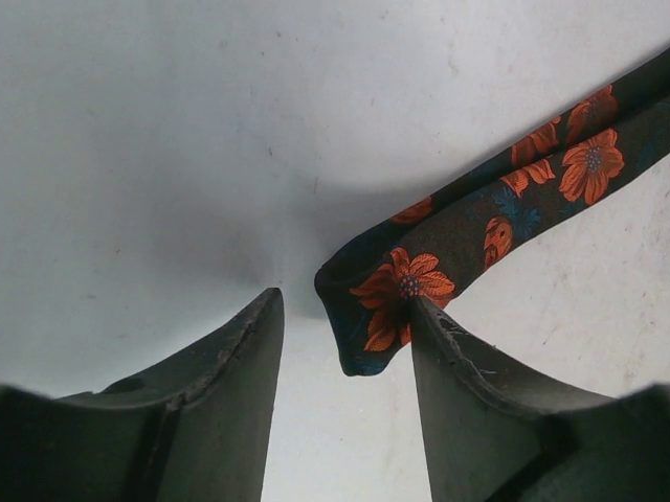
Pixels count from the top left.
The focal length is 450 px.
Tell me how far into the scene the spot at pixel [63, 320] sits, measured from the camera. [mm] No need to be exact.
131 mm
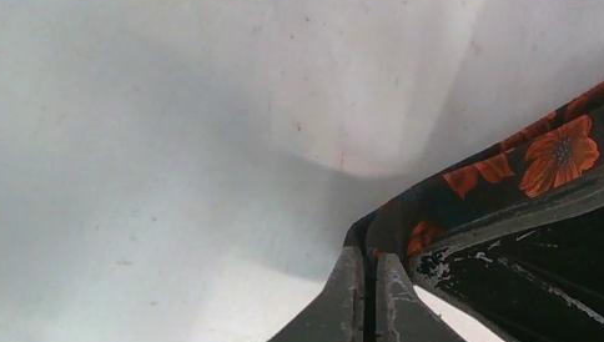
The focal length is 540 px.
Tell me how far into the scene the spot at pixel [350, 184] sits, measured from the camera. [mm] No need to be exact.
195 mm
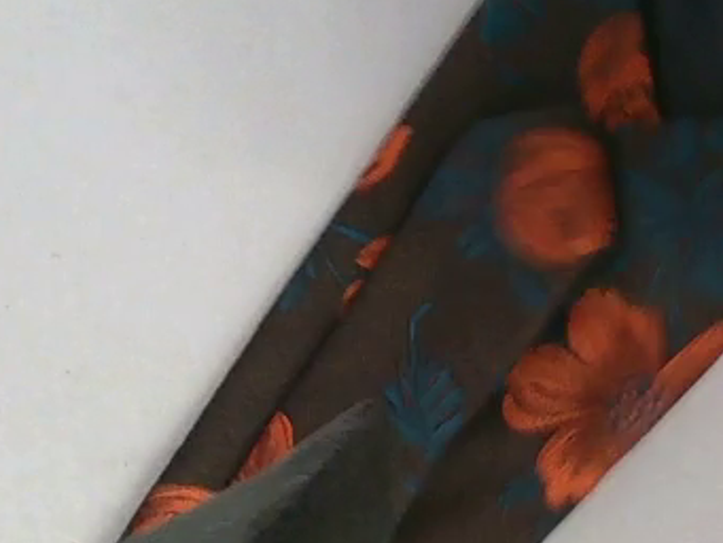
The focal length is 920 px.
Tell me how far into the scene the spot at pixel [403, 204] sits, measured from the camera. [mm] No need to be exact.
171 mm
